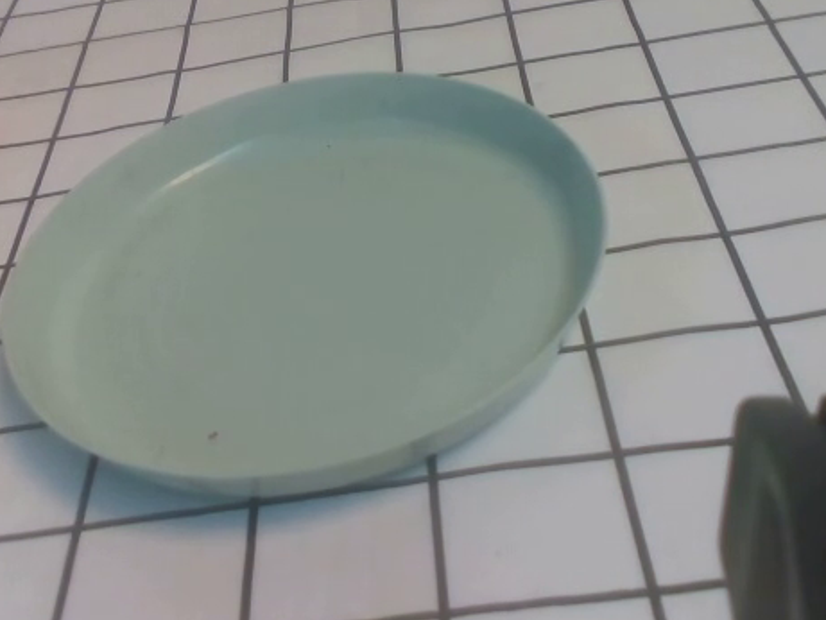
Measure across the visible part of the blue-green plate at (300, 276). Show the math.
True size ≈ 19.7 cm
Opposite edges: (5, 357), (605, 216)
Size in the image = √((605 - 5)² + (357 - 216)²) = 616 px
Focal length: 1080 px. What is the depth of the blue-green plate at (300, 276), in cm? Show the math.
Distance from the camera = focal length · true size / size in the image = 1080 · 19.7 / 616 = 34.5 cm
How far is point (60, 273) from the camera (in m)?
0.381
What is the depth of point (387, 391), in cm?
32.8
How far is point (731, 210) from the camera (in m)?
0.373
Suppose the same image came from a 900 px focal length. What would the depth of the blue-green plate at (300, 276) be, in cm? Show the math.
Distance from the camera = focal length · true size / size in the image = 900 · 19.7 / 616 = 28.8 cm
